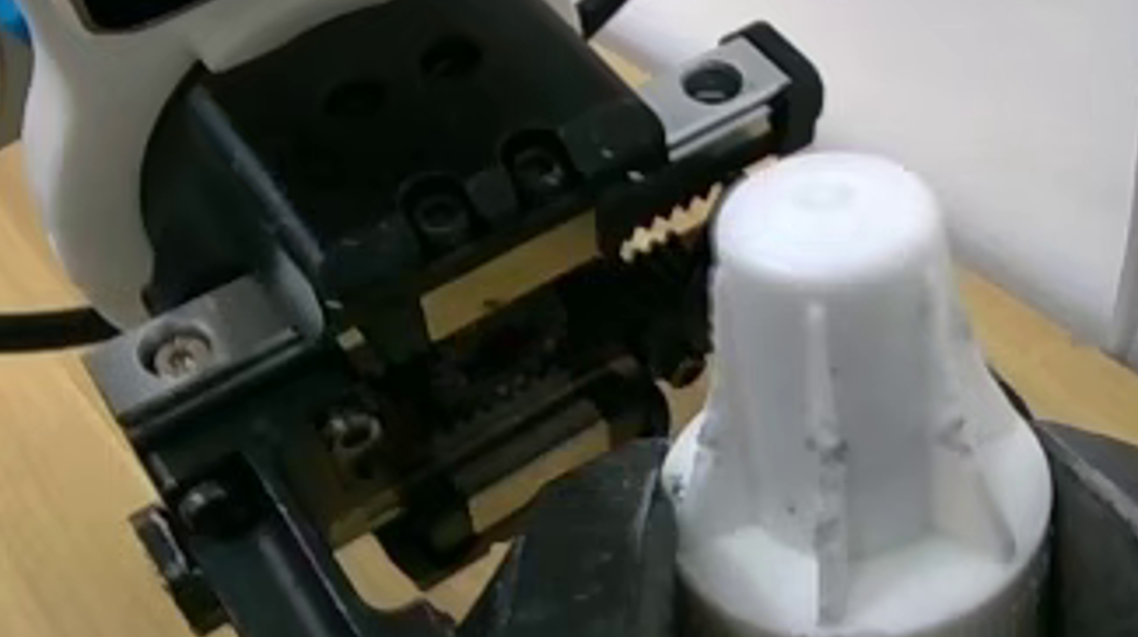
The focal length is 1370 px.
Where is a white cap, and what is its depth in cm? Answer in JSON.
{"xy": [856, 481], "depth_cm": 8.2}
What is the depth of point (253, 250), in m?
0.130
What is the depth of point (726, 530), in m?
0.087
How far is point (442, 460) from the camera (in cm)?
14.4
